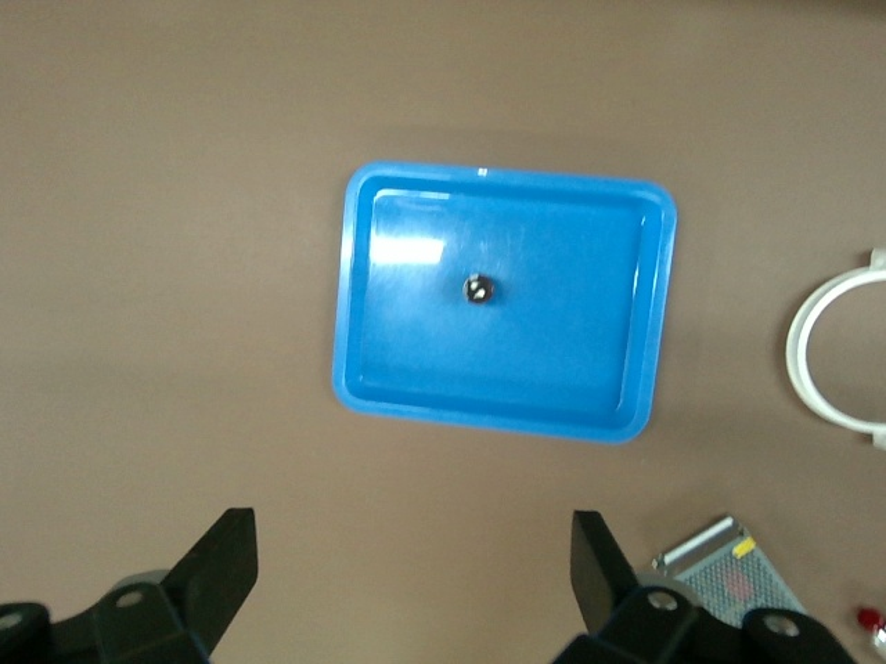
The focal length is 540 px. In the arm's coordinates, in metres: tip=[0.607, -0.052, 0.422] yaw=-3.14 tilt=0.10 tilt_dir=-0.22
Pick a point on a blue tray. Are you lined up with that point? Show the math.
Blue tray: at (555, 356)
Where the gripper would land: (478, 368)
Offset right in the picture ≈ 0.083 m
Offset up in the picture ≈ 0.013 m
Picture right, in the arm's axes = (cos(yaw), sin(yaw)) = (cos(-3.14), sin(-3.14)) = (-1.000, -0.002)
Picture up, in the arm's axes = (-sin(yaw), cos(yaw)) = (0.002, -1.000)
Move = offset right × picture right + offset up × picture up = 0.083 × (-1.000, -0.002) + 0.013 × (0.002, -1.000) = (-0.083, -0.013) m
Target = tip + move = (0.607, -0.052) + (-0.083, -0.013) = (0.524, -0.065) m
Length of the move = √((-0.083)² + (-0.013)²) = 0.084 m
Lined up (within 0.02 m)? 0.084 ≥ 0.02, so no
